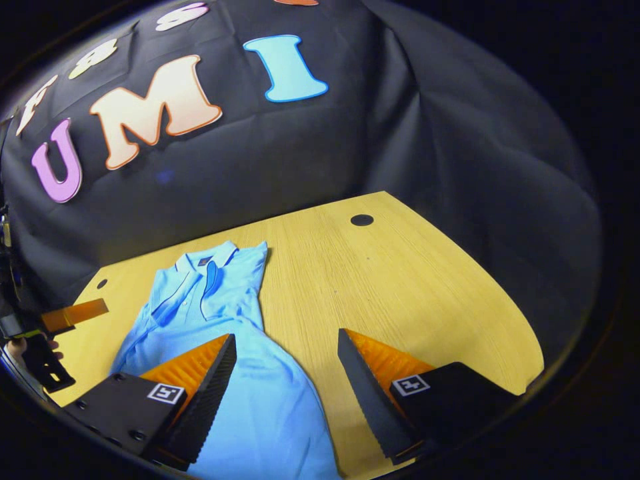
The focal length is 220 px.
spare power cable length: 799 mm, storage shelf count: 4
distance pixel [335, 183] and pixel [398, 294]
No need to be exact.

0.41 metres

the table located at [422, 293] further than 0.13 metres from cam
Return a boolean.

true

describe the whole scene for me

A light blue collared garment is laid out on a light wood table, with two black and orange gripper fingers at the bottom of the view. Behind the table is a dark cloth backdrop with large colorful letters on it, including U, M and I. Another black and orange device is partly visible at the left edge.

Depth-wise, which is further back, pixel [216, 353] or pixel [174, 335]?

pixel [174, 335]

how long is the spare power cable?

The spare power cable is 799 mm long.

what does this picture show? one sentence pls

A wide-angle gripper view of a light blue collared garment lying on a wooden table in front of a dark backdrop with colorful letters.

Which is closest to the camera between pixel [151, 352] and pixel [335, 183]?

pixel [151, 352]

